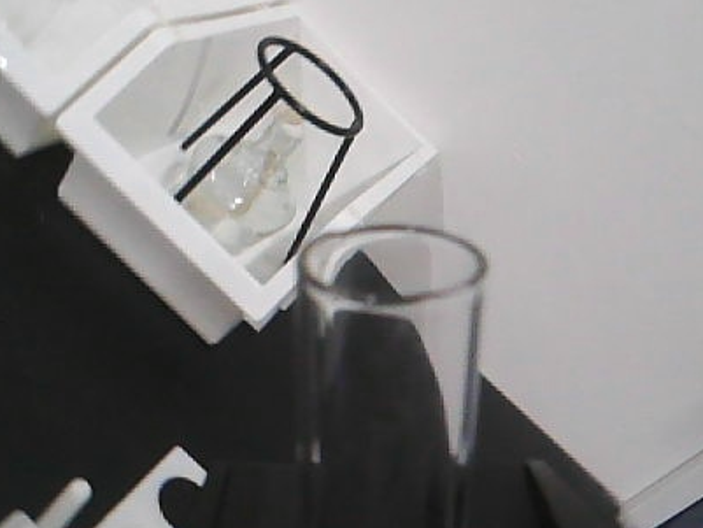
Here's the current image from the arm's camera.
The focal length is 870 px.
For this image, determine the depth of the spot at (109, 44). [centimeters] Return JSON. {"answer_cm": 49.6}
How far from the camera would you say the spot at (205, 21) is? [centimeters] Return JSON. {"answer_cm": 55.2}
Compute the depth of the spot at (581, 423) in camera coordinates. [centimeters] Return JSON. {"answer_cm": 70.2}
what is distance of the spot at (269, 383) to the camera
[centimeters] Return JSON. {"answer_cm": 54.0}
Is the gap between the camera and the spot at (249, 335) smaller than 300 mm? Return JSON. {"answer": false}
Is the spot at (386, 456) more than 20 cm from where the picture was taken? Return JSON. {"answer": false}
